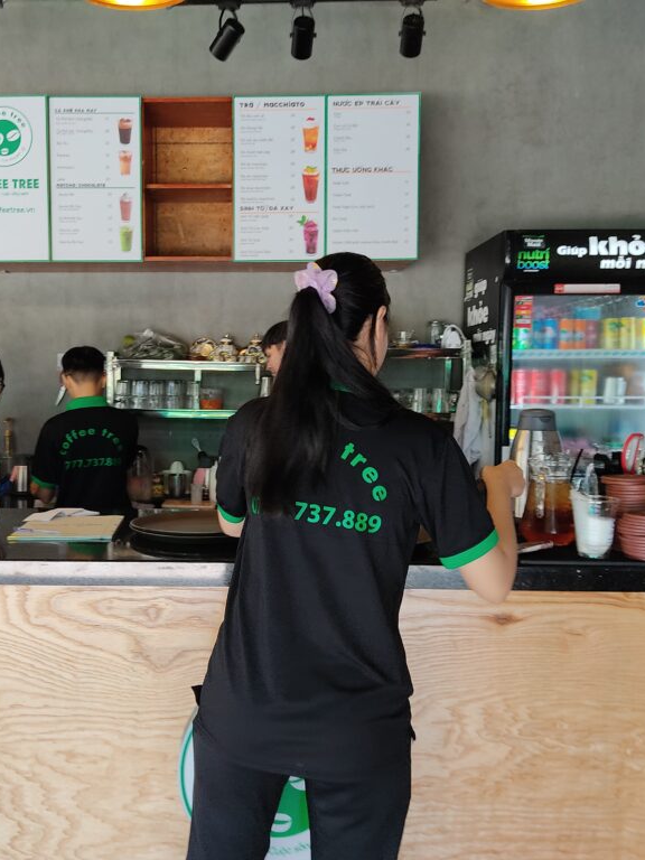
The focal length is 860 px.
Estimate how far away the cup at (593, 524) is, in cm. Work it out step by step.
Opposite edges: (592, 494), (592, 559)
Real span ≈ 12.7 cm
Span in the image = 559 - 494 = 65 px
Distance from the camera = focal length × real span / span in the image = 860 × 12.7 / 65 = 168.0 cm
